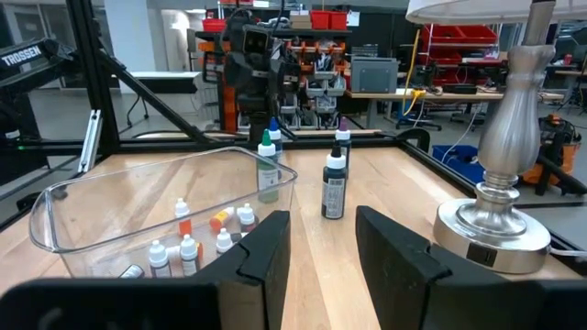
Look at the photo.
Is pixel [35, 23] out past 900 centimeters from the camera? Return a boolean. False
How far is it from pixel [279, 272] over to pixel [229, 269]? 1.7 centimeters.
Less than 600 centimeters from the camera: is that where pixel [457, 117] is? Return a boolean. True
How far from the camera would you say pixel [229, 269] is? 6.1 centimeters.
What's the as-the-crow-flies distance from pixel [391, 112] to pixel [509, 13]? 324.3 centimeters.
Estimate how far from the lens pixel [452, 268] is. 6.2 centimeters.
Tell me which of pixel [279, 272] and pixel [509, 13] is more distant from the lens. Pixel [509, 13].
